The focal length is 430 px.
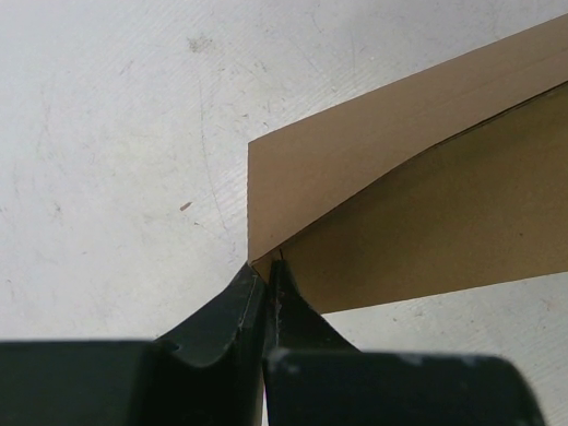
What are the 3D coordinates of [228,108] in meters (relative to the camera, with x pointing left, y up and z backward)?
(0.043, 0.082, -0.339)

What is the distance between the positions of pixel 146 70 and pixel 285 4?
12.2 cm

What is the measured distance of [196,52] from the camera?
1.106ft

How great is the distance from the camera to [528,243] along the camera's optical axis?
16.3 cm

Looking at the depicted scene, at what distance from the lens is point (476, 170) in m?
0.17

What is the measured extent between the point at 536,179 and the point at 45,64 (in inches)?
14.98

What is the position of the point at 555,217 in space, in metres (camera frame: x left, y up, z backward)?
(-0.104, -0.002, -0.163)

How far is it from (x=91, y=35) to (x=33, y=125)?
0.10 m

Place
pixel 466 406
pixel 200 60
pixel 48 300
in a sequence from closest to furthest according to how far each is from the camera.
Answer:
pixel 466 406 → pixel 200 60 → pixel 48 300

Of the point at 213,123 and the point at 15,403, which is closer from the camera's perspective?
the point at 15,403

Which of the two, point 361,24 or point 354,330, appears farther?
point 354,330

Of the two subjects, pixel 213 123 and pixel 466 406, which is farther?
pixel 213 123

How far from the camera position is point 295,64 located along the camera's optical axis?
323 mm

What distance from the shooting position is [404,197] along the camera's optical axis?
171 mm

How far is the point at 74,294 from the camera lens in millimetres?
399

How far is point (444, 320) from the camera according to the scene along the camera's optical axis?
332 mm

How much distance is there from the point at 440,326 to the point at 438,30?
0.22 m

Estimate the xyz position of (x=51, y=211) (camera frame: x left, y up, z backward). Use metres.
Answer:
(0.211, 0.001, -0.389)

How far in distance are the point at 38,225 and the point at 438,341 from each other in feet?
1.20

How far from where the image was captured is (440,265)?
0.17 meters

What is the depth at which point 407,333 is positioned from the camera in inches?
13.38

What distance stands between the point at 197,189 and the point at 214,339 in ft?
0.94

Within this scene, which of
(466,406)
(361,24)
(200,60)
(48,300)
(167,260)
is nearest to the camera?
(466,406)
